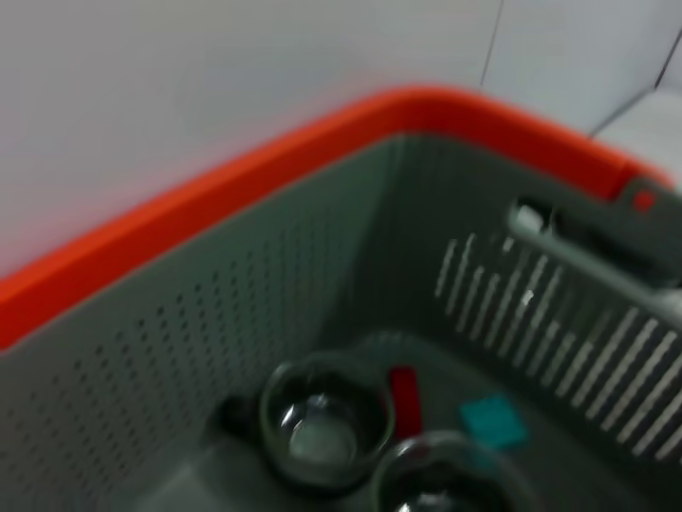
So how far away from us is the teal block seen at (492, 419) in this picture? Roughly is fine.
That's 40 centimeters.
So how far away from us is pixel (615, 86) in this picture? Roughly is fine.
That's 60 centimeters.
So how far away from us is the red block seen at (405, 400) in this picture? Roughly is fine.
That's 40 centimeters.
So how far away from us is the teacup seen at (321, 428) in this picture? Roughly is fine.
That's 40 centimeters.
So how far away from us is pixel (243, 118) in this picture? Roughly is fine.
That's 27 centimeters.
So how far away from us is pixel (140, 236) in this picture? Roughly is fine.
That's 25 centimeters.
